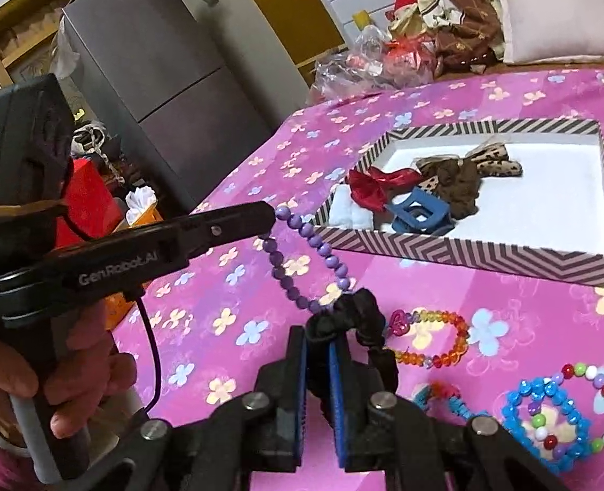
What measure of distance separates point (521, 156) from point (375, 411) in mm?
391

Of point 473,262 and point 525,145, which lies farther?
point 525,145

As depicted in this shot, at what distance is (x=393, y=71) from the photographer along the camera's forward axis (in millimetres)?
861

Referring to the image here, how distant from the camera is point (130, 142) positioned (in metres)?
1.315

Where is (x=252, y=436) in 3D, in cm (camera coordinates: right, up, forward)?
(-1.3, -4.7, 7.1)

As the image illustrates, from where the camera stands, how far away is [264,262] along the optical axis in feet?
1.512

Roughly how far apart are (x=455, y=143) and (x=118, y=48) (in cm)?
137.5

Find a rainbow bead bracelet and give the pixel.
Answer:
[432, 338]

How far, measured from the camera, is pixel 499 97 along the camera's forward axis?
47.3 cm

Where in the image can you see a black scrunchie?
(363, 314)

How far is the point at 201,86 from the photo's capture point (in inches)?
52.79

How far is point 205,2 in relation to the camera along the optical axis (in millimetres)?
1453

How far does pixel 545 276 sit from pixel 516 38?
81.6 centimetres

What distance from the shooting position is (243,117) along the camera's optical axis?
4.957 feet

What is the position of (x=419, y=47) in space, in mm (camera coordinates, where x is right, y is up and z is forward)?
(355, 612, 826)

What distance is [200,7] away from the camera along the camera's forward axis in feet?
4.899

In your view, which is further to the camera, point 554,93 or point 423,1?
point 423,1

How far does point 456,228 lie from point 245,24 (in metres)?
1.743

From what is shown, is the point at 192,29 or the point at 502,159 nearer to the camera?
the point at 502,159

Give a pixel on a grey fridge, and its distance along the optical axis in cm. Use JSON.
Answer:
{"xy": [155, 63], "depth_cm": 117.1}
